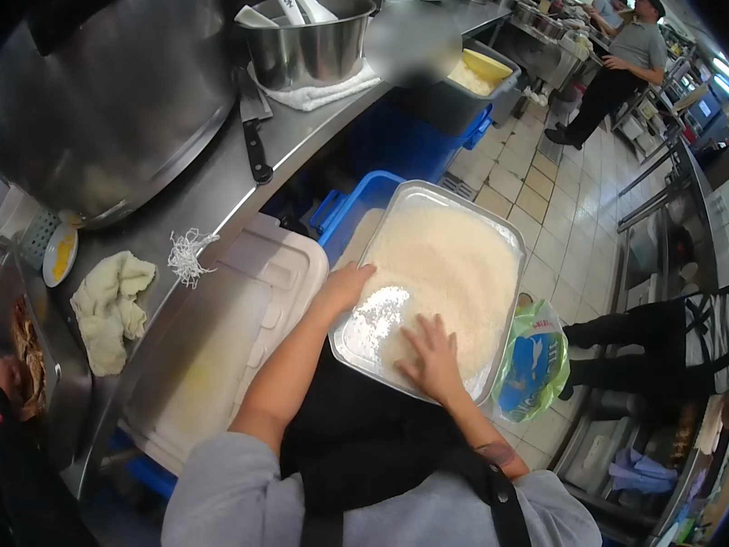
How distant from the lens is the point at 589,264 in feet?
4.337

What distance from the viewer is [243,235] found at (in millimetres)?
481

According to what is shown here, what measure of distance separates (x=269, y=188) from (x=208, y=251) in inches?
4.20

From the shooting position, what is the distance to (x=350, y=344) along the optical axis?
52.8 centimetres

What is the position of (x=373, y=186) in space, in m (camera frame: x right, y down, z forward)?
(0.027, -0.259, 0.808)

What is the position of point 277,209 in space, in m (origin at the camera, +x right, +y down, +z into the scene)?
(-0.351, -0.262, 1.078)

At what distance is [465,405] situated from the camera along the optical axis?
0.413 m

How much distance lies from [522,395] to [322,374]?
1.888ft

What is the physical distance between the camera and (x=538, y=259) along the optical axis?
1.271 metres

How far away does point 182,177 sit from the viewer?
28.7 centimetres

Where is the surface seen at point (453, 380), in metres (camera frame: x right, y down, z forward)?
(0.152, 0.181, 0.438)

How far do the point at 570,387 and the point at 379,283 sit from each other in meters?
1.237

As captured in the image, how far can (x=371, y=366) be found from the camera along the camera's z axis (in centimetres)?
51.7

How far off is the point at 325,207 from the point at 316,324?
333 millimetres

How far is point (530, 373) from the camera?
0.740 meters

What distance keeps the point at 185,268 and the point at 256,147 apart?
16.6 cm

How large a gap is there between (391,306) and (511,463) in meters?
0.381

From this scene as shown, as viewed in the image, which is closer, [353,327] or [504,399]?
[353,327]

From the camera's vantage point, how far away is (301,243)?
1.568ft
